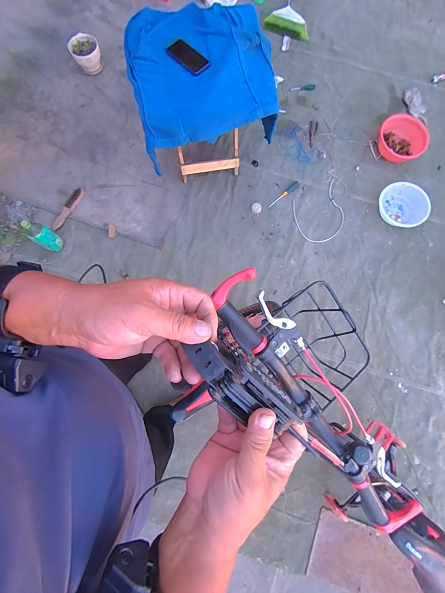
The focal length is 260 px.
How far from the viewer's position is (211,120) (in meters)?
0.899

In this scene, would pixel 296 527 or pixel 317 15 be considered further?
pixel 317 15

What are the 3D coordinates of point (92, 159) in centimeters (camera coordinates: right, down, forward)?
(-70.8, -74.6, 140.7)

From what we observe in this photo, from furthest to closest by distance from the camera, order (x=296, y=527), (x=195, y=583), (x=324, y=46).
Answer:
(x=324, y=46)
(x=296, y=527)
(x=195, y=583)

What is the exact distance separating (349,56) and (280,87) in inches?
16.78

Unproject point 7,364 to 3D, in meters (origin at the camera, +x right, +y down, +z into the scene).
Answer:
(-0.189, 0.060, 0.227)

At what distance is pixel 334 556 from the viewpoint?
1053 mm

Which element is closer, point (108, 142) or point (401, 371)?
point (401, 371)

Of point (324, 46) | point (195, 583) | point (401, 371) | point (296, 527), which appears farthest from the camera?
point (324, 46)

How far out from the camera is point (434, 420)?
1.161m

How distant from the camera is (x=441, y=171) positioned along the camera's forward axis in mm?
1332

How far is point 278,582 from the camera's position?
40.48 inches

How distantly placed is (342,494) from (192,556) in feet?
3.885

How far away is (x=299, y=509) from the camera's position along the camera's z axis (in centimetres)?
109.8

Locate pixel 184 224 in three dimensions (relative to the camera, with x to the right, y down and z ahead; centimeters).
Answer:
(-19.8, -37.5, 134.5)

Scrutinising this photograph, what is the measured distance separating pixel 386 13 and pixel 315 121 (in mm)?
739

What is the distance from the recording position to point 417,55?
138.4 cm

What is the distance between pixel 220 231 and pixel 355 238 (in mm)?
682

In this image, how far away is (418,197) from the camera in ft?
4.121

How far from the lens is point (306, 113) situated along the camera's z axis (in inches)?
54.33

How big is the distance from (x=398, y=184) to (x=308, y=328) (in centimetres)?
84.7

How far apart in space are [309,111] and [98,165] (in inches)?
45.66

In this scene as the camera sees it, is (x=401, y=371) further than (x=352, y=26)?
No
